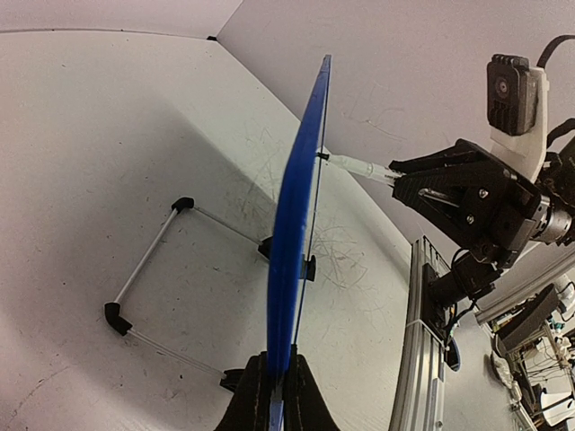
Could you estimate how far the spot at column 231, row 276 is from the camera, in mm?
About 292 mm

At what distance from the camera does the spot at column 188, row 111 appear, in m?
About 0.417 m

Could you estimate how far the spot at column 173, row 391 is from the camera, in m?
About 0.187 m

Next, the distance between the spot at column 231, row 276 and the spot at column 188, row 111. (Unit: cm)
About 25.7 cm

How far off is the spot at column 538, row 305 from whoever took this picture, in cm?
About 78.1 cm

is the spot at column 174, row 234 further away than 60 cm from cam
No

